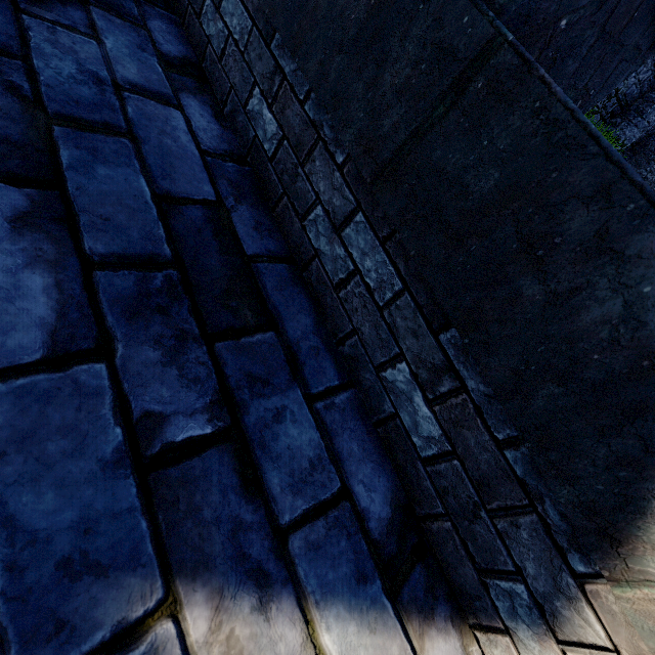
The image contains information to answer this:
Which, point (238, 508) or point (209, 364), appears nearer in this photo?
point (238, 508)

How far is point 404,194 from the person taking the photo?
3.61 ft

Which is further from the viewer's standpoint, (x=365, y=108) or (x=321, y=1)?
(x=321, y=1)

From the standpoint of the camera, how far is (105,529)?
0.73 m

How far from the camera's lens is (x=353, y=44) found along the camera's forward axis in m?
1.17

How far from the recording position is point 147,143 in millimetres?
1386

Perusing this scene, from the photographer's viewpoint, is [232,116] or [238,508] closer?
[238,508]

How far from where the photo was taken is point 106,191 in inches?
45.3

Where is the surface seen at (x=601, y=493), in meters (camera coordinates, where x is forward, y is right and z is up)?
(0.82, 0.69, -0.42)

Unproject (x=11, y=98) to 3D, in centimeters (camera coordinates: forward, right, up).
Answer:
(115, -111, 80)

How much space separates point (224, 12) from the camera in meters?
1.72

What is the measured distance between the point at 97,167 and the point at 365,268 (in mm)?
1044

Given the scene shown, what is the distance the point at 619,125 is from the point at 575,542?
2699cm

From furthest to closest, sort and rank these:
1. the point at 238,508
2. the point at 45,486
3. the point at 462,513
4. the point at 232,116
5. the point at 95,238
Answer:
the point at 232,116
the point at 462,513
the point at 95,238
the point at 238,508
the point at 45,486

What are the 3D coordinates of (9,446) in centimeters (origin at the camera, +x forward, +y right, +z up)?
(71, -69, -26)

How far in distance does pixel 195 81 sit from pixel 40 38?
0.71m

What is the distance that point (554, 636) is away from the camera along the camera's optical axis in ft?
3.13

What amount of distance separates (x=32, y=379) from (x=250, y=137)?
147 cm

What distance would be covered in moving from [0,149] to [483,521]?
6.41ft

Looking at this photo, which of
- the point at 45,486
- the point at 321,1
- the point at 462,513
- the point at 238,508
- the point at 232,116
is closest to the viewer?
the point at 45,486

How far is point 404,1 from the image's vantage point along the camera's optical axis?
101cm

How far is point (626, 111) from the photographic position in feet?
60.5

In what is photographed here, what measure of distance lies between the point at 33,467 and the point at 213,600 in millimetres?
516
